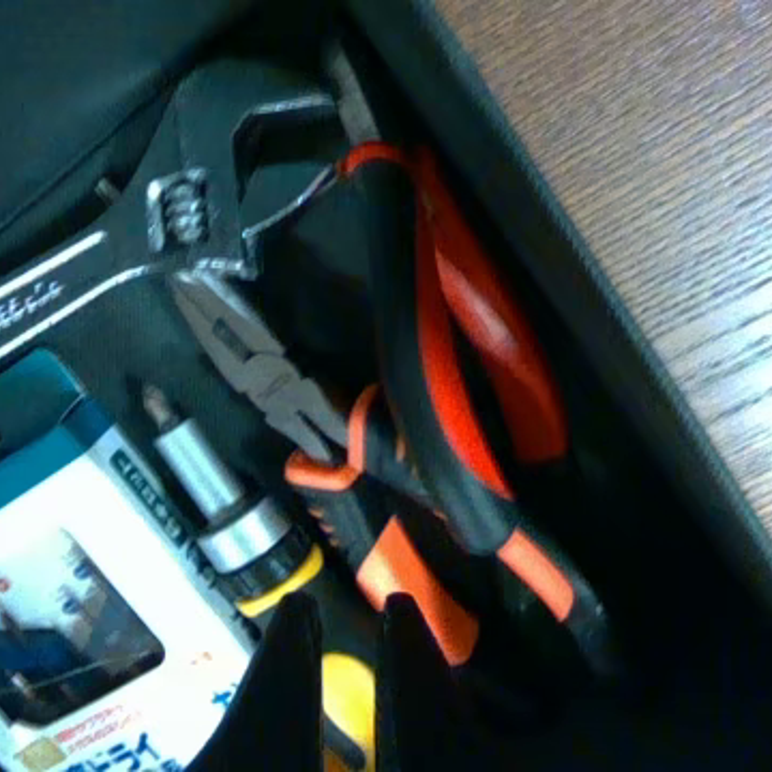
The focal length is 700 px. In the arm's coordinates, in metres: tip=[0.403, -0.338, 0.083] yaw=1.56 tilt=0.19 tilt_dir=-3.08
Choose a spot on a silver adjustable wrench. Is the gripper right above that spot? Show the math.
Silver adjustable wrench: pixel (168, 228)
Going straight down, the gripper lands at: (368, 470)
Error right in the picture ≈ -0.046 m
Error up in the picture ≈ 0.051 m
Picture right, in the arm's axes = (cos(yaw), sin(yaw)) = (cos(1.56), sin(1.56)) = (0.011, 1.000)
Picture up, in the arm's axes = (-sin(yaw), cos(yaw)) = (-1.000, 0.011)
Move = error right · picture right + error up · picture up = -0.046 · (0.011, 1.000) + 0.051 · (-1.000, 0.011) = (-0.052, -0.045) m
New position = tip + move = (0.403, -0.338) + (-0.052, -0.045) = (0.351, -0.383) m
Distance to move = √((-0.052)² + (-0.045)²) = 0.069 m
Lined up (within 0.02 m)? 0.069 ≥ 0.02, so no
